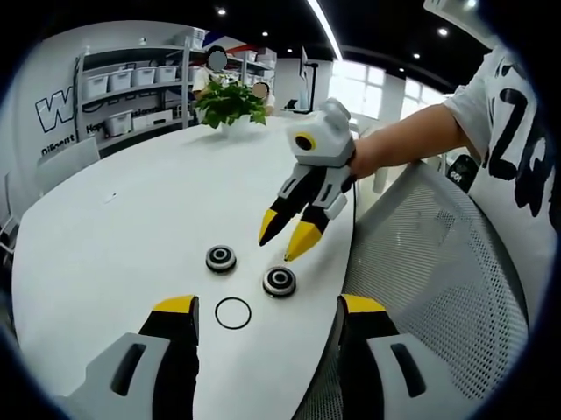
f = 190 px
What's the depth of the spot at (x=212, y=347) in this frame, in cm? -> 15
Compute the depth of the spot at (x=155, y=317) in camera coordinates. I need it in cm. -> 7
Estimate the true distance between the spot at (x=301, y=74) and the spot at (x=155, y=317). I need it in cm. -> 222
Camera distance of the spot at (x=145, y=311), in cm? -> 17
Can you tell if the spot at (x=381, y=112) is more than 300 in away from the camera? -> no
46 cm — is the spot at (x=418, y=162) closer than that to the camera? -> yes
